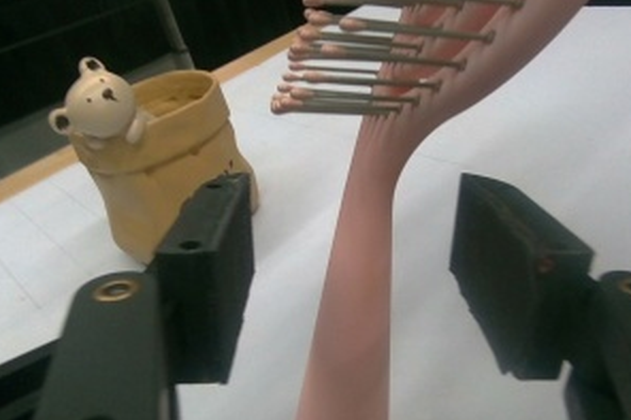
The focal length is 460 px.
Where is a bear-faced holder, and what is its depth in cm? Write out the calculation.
Pixel: (150, 133)
Opposite edges: (91, 172), (227, 106)
Span in the image = sqrt((227 - 91)^2 + (172 - 106)^2) = 151 px
Physical span: about 7.2 cm
Distance from the camera = focal length * physical span / span in the image = 460 * 7.2 / 151 = 21.9 cm
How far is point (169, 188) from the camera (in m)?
0.22
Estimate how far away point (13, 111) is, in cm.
146.0
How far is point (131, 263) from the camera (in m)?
0.26
